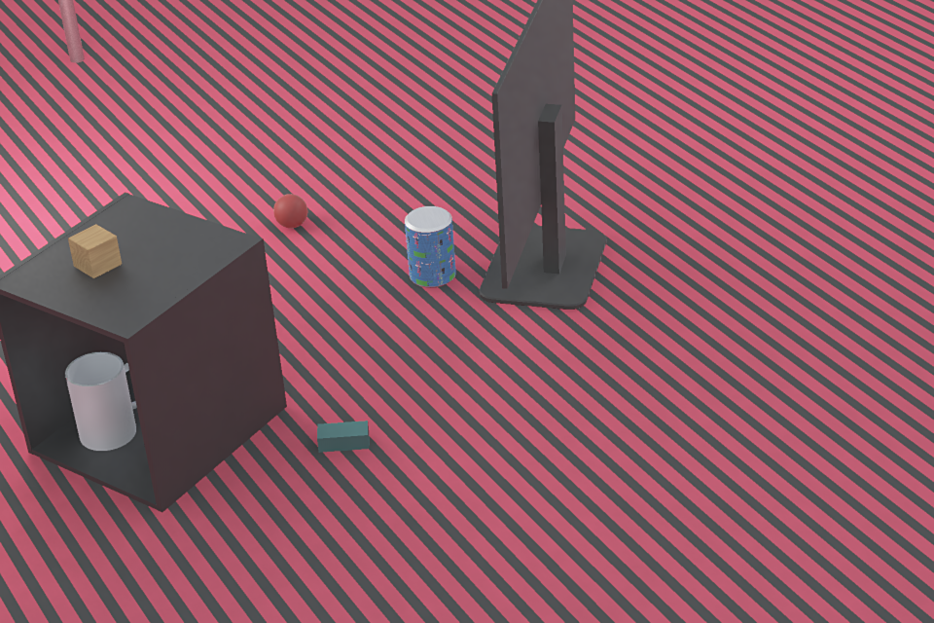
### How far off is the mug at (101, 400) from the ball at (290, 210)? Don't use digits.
sixty-one centimetres

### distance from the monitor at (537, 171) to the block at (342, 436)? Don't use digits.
fifty-two centimetres

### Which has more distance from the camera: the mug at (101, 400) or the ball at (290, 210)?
the ball

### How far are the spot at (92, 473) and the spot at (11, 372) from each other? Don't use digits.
eighteen centimetres

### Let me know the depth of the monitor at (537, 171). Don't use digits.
two hundred seventy-three centimetres

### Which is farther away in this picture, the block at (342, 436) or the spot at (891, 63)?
the spot at (891, 63)

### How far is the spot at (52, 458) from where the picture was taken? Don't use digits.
two hundred fifty-three centimetres

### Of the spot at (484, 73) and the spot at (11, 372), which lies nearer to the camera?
the spot at (11, 372)

